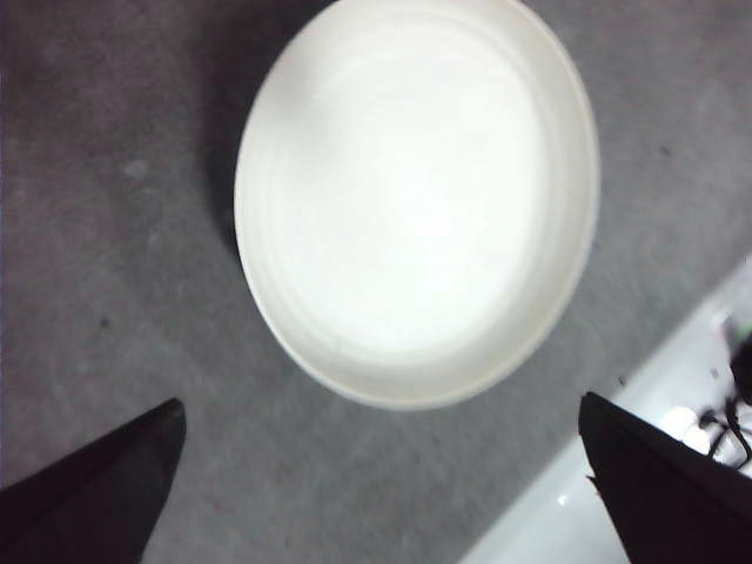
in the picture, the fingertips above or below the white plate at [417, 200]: Below.
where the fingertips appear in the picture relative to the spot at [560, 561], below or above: Above.
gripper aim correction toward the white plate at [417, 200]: 1.6cm right, 1.4cm up.
